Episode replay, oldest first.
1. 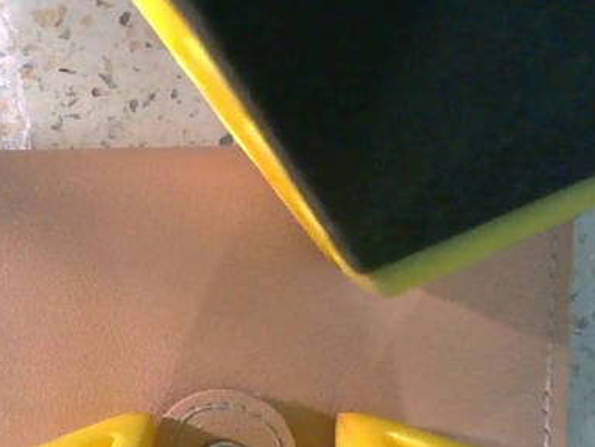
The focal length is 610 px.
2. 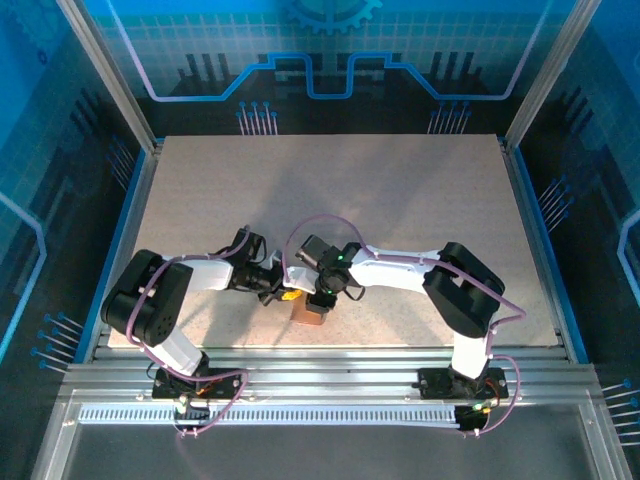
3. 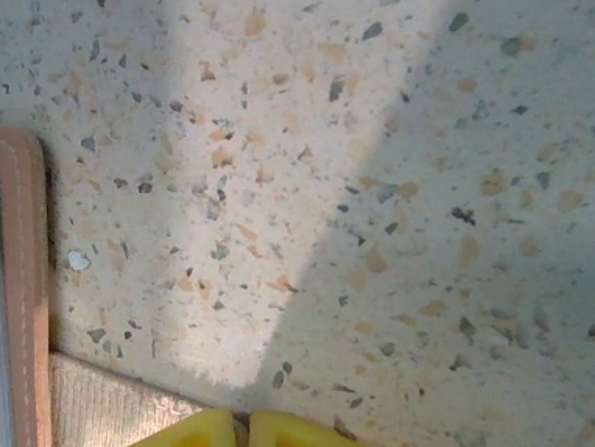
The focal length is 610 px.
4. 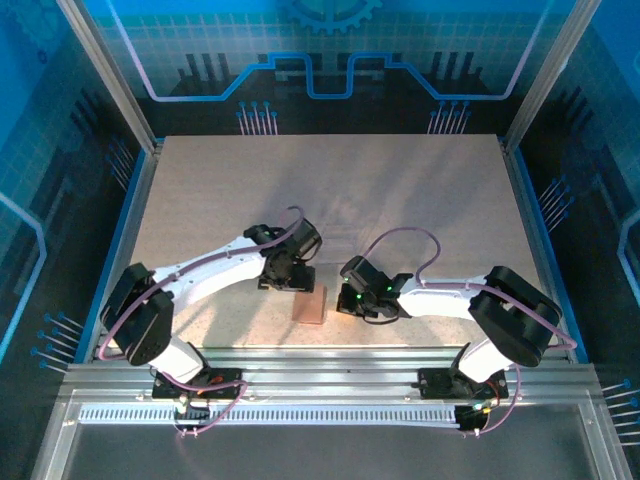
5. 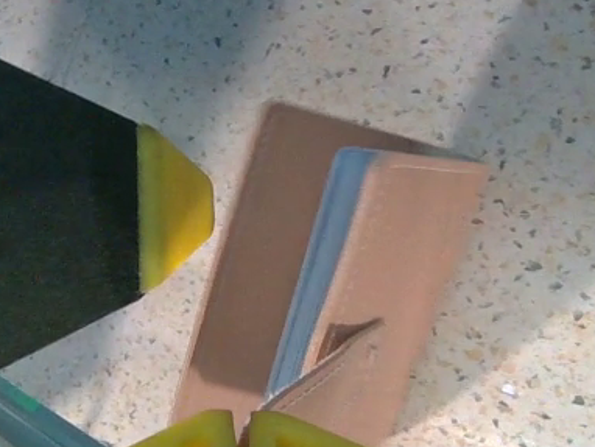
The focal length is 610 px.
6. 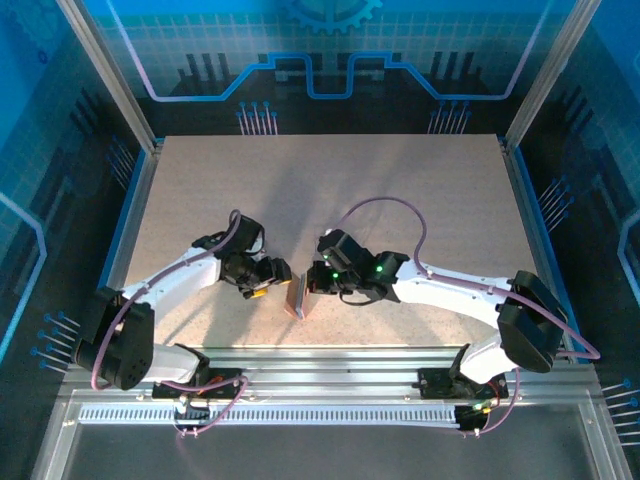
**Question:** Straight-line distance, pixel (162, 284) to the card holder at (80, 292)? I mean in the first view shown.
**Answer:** 1.3 cm

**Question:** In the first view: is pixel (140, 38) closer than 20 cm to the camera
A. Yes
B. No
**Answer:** A

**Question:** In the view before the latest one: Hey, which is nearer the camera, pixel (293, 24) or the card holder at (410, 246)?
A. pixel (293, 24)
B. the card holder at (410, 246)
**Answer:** B

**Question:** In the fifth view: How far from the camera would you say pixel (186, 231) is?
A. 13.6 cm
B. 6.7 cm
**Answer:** A

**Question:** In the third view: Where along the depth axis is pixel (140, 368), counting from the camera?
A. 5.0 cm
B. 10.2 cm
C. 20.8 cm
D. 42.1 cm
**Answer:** B

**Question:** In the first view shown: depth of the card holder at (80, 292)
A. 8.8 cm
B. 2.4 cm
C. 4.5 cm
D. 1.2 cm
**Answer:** A

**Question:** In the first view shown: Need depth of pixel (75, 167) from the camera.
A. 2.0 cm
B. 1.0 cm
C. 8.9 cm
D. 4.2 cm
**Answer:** C

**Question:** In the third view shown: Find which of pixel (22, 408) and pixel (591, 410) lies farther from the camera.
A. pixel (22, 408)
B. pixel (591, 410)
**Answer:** A

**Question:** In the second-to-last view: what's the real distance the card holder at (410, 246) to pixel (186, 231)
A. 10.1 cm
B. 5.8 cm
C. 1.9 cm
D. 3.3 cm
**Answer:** B

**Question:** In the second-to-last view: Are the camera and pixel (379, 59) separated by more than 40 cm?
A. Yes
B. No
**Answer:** B

